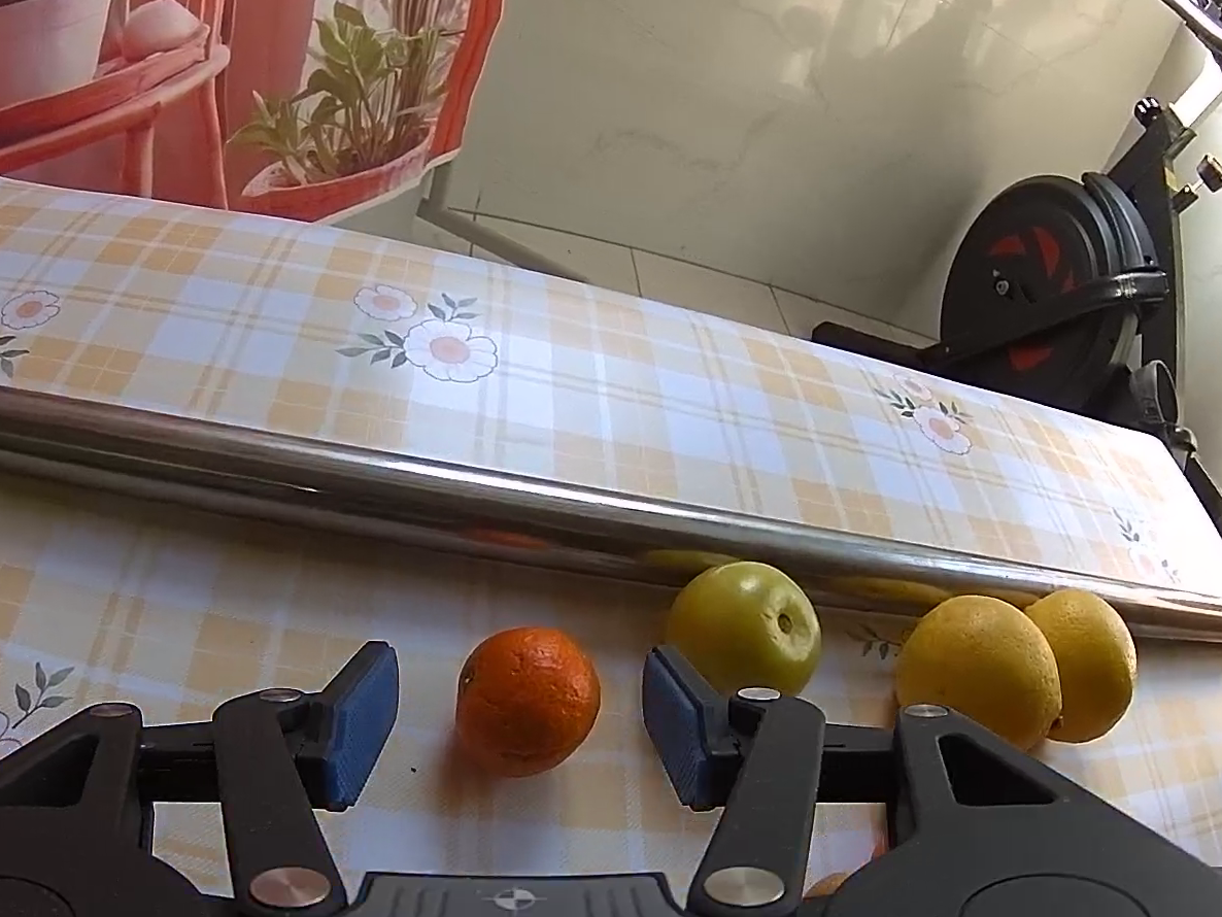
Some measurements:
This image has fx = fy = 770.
<question>Can the hand, opened 0.02 metres, get around the orange located at (528,690)? (Y/N)</question>
<answer>N</answer>
<question>Which sits closer to the camera, the orange located at (528,690) or the exercise bike, in this frame?</question>
<answer>Measured from the camera, the closer of the orange located at (528,690) and the exercise bike is the orange.</answer>
<question>I want to know how far the apple is from the camera. A rough figure will do.</question>
<answer>In this image, the depth of the apple is roughly 0.20 metres.</answer>
